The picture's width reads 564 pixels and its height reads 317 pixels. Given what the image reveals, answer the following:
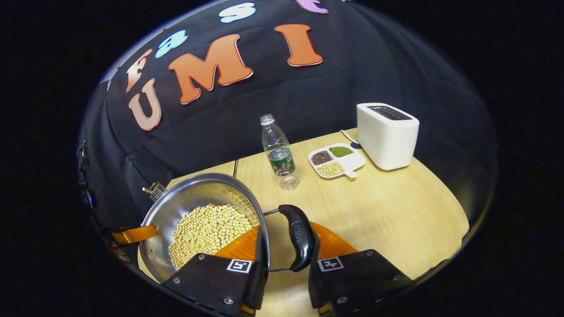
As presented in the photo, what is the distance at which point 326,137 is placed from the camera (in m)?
0.567

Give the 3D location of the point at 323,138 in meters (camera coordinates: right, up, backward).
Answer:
(0.169, 0.108, -0.560)

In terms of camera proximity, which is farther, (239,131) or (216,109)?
(239,131)

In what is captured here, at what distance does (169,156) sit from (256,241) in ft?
2.522

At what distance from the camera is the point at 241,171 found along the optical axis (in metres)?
0.520

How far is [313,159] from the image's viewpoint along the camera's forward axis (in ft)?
1.474

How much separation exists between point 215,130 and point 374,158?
61.5 cm

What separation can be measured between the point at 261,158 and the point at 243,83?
0.351m

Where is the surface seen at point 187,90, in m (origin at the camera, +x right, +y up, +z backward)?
(-0.393, 0.333, -0.408)

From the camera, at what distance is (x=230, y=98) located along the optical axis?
486 mm

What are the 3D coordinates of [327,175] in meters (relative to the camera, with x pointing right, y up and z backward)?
(0.120, -0.041, -0.364)

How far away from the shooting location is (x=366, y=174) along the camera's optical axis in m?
0.341

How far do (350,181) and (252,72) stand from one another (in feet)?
1.797

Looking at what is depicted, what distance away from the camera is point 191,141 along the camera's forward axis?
56.3 centimetres

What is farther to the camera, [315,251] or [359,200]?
[359,200]

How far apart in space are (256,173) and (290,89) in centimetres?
40.0

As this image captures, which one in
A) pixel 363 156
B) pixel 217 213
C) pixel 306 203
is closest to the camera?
pixel 217 213

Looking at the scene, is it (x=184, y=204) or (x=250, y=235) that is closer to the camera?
(x=250, y=235)

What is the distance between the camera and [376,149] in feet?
1.044

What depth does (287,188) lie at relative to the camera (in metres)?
0.384

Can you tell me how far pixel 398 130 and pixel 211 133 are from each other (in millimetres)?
673

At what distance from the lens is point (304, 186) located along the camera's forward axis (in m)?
0.381

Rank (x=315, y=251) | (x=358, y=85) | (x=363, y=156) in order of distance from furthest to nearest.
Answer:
(x=358, y=85) → (x=363, y=156) → (x=315, y=251)
